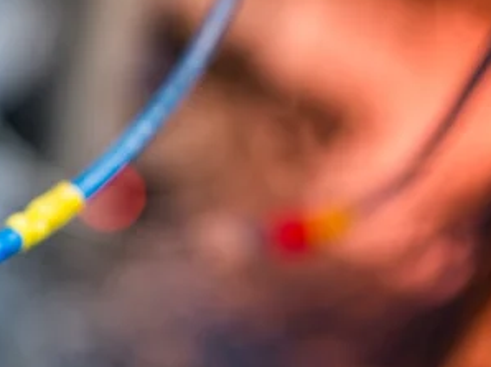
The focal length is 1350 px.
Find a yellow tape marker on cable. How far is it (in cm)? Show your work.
Pixel: (46, 214)
Opposite edges: (20, 234), (79, 191)
Span in pixels = √((79 - 20)² + (234 - 191)²) = 73 px
Physical span ≈ 1.7 cm
Distance from the camera = focal length · physical span / span in pixels = 1350 · 1.7 / 73 = 31.4 cm
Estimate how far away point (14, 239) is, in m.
0.298
